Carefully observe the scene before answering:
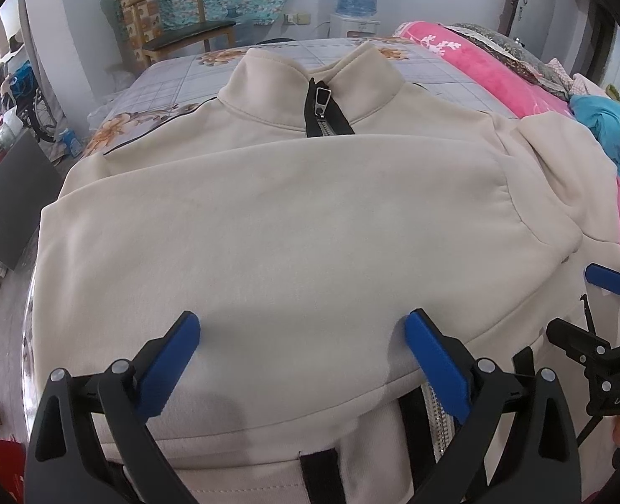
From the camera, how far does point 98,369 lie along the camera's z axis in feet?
0.278

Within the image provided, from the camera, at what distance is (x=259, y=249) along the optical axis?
0.403 feet

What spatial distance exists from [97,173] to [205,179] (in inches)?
3.98

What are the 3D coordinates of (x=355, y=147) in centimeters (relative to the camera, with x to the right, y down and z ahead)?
(3.1, -6.9, 15.8)

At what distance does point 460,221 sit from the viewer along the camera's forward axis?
0.133m

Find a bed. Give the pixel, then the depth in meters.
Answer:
(175, 81), 0.269 meters

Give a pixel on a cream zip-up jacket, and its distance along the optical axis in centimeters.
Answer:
[284, 227], 12.9 centimeters

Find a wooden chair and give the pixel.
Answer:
(175, 26)

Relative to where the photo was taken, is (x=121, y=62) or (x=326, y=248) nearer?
(x=326, y=248)

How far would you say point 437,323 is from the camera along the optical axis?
108mm

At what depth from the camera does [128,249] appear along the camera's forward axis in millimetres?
114

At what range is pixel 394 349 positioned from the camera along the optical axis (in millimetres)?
101

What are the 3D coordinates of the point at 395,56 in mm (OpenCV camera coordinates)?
(149, -331, 326)

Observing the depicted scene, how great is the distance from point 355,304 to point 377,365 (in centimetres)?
2.8

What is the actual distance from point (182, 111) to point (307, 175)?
7.23 inches

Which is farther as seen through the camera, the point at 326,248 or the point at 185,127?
the point at 185,127

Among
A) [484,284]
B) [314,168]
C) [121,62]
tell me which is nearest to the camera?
[484,284]

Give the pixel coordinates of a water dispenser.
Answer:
(355,9)

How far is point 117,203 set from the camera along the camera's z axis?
0.129m

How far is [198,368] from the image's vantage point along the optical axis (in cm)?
9.4

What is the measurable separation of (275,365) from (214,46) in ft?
5.396
